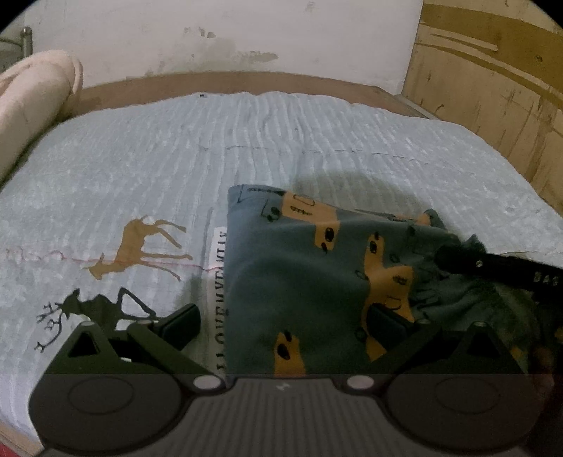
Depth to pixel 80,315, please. Around 131 millimeters.
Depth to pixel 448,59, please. Around 808 millimeters.
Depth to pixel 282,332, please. Around 119 millimeters.
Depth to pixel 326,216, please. Around 177 millimeters.
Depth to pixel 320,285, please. Around 135 millimeters.
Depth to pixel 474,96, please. Around 729 millimeters.
